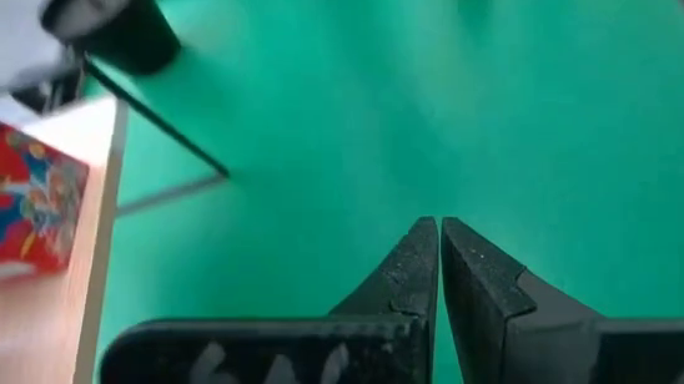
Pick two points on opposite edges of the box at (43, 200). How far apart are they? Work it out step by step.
Actual size ≈ 7.5 cm
Endpoints: (43, 145), (43, 273)
Size in pixels = 273 - 145 = 128 px
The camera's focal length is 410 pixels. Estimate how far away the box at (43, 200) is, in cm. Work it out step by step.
Distance = focal length × actual size / size in pixels = 410 × 7.5 / 128 = 24.0 cm
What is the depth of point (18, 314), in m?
0.225
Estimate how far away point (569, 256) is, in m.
0.321
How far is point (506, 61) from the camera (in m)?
0.425
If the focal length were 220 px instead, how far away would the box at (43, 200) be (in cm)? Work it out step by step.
Distance = focal length × actual size / size in pixels = 220 × 7.5 / 128 = 12.9 cm
